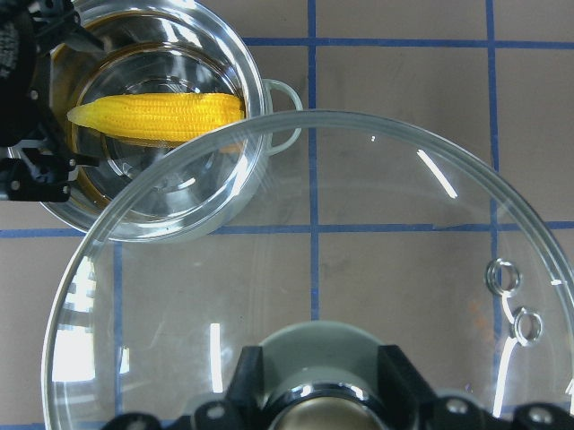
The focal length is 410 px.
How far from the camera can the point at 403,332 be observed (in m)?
0.51

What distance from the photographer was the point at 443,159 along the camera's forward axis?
0.20 metres

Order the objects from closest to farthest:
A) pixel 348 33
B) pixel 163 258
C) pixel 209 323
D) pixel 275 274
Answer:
pixel 163 258
pixel 209 323
pixel 275 274
pixel 348 33

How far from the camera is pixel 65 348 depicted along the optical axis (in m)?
0.20

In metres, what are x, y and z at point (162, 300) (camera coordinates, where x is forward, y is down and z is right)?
(0.446, 0.095, -0.140)

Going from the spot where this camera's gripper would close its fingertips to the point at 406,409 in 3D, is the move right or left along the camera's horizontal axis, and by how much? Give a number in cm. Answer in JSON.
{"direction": "right", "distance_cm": 2.4}

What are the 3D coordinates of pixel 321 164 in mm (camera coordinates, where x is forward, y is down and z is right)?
(497, -57, 35)

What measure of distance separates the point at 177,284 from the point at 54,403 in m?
0.25

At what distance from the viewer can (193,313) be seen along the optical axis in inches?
18.00

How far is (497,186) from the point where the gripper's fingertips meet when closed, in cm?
11.8

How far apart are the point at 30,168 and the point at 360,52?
0.40 metres

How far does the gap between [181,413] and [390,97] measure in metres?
0.44

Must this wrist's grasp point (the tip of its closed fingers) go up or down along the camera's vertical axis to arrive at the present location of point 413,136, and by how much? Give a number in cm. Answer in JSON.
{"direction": "up", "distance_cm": 9.6}

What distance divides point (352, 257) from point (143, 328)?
255mm

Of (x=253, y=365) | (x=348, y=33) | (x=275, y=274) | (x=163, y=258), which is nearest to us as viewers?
(x=253, y=365)

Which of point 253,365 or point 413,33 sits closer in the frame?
point 253,365

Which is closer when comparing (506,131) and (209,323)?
(209,323)

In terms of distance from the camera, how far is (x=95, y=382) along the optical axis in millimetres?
222

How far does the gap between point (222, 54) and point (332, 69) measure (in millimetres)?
166

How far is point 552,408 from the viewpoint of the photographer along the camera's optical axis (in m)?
0.11

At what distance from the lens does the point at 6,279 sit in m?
0.50

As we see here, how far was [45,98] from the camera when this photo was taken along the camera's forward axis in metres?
0.31

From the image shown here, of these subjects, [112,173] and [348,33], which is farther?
[348,33]

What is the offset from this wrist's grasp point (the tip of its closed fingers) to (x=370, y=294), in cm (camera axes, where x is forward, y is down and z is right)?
(35.7, 4.2, 8.7)

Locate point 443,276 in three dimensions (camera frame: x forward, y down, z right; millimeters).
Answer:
(511, 79, 186)

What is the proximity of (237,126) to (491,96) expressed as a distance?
1.493 feet

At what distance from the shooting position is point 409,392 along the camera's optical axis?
0.12 m
